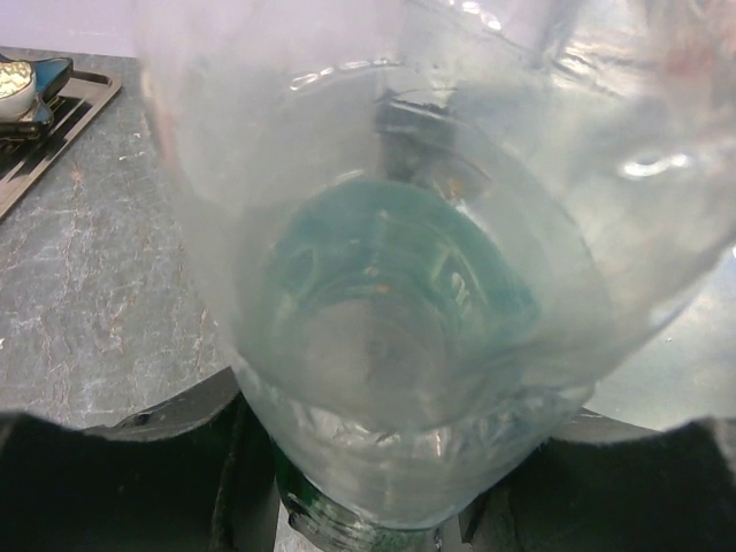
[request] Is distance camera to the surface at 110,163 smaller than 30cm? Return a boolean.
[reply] false
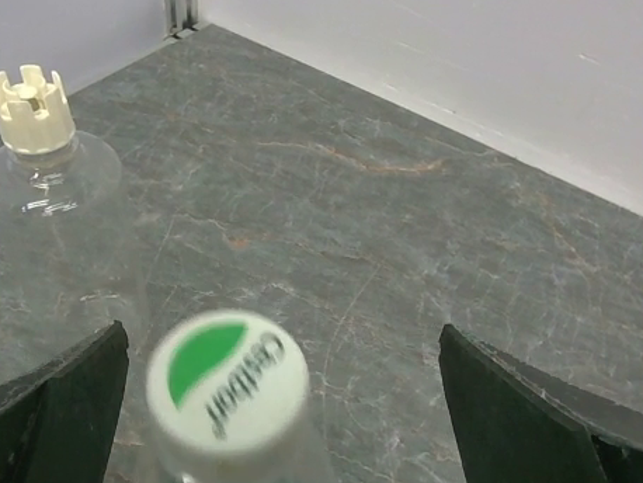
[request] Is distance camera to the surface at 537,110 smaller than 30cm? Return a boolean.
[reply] false
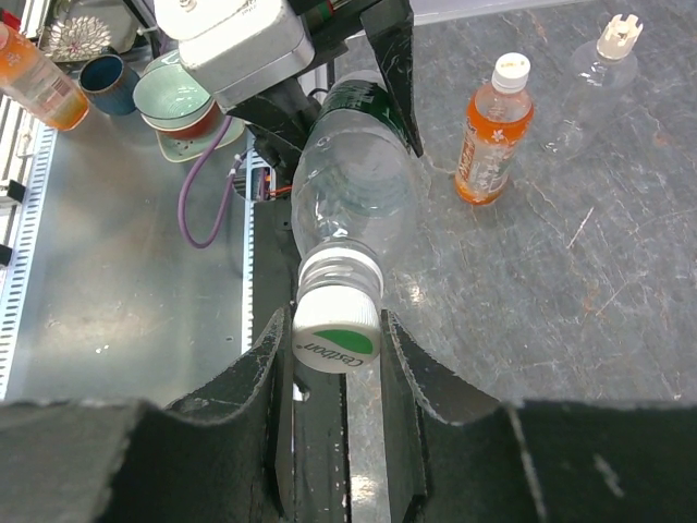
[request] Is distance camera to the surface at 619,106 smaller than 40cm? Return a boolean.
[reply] false
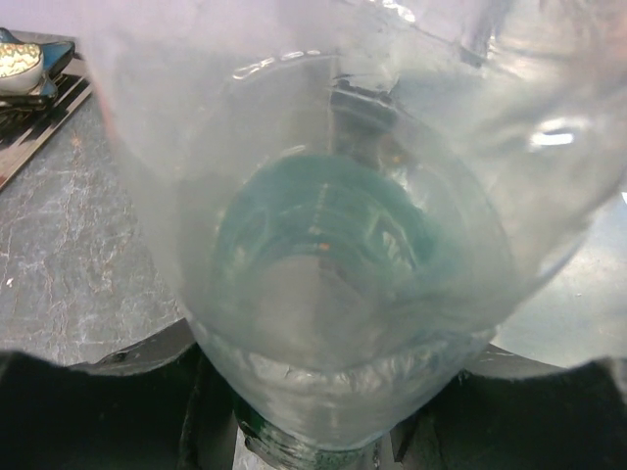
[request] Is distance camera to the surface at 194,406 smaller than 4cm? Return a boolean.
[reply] false
